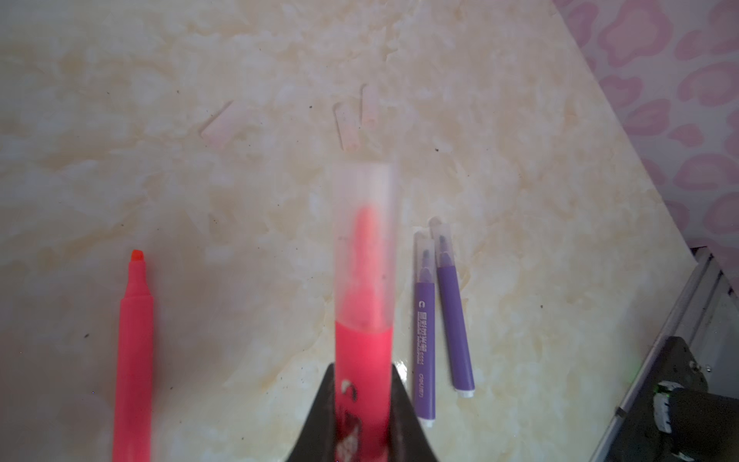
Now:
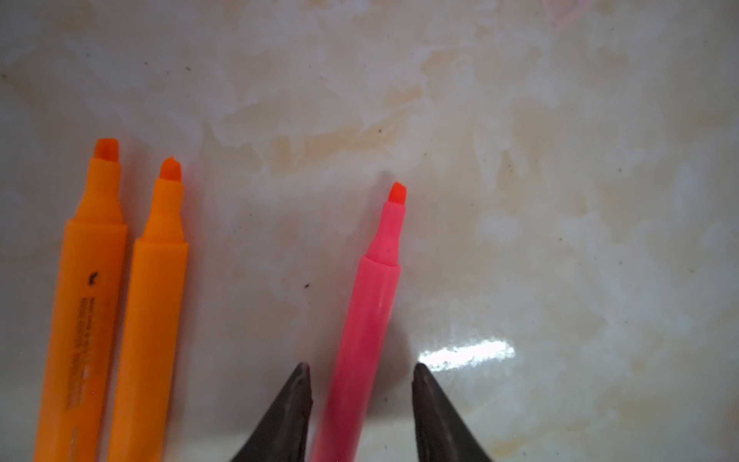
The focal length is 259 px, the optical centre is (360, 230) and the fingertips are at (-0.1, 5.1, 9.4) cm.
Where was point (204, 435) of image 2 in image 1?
out of view
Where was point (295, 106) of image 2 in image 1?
[52, 227]
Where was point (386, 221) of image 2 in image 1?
[132, 273]
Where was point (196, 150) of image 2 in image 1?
out of view
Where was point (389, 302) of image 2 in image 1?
[147, 318]
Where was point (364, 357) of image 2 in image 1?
[138, 365]
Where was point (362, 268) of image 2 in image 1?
[122, 305]
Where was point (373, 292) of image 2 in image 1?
[130, 316]
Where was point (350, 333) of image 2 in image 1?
[122, 350]
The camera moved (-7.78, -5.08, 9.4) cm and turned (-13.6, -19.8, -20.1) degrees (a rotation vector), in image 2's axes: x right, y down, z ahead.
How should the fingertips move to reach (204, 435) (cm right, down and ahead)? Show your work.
Match in image 1: out of view, so can't triangulate
Depth ≈ 10.2 cm
Right of the camera ≈ -6.1 cm
Down from the camera ≈ 7.6 cm
Offset = (right, down, depth) - fingertips = (-6.1, 7.6, 10.2) - (-0.1, 5.1, 9.4) = (-6.0, 2.5, 0.8) cm
If I closed now, would that point be between the fingertips? no
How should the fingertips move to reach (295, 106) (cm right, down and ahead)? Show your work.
Match in image 1: (52, 227)
Lens distortion: small
Corrected for the turn = (52, 227) rotated by (13.6, 19.8, 20.1) degrees = (220, 102)
Parallax in x = 220 - 295 = -75 px
Pixels from centre = 220 - 360 = -140 px
Depth = (focal length · move right - pixels from centre · move ahead) / parallax = (259 · (-7.78) - (-140) · 9.4) / (-75) = (-2015.02 - (-1316)) / (-75) = -699.02 / (-75) = 9.3 cm
Right of the camera ≈ -2.3 cm
Down from the camera ≈ -4.2 cm
Offset = (right, down, depth) - fingertips = (-2.3, -4.2, 9.3) - (-0.1, 5.1, 9.4) = (-2.2, -9.3, -0.1) cm
If I closed now, would that point be between the fingertips? no
